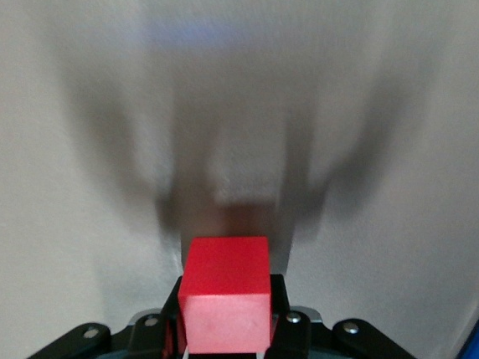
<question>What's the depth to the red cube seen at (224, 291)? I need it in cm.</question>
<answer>12.4 centimetres</answer>
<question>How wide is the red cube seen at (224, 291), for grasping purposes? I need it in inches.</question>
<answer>1.4 inches</answer>
